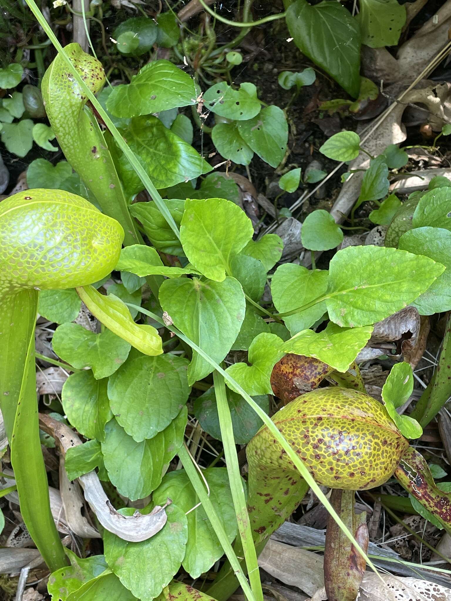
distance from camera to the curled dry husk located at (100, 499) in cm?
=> 29.0 centimeters
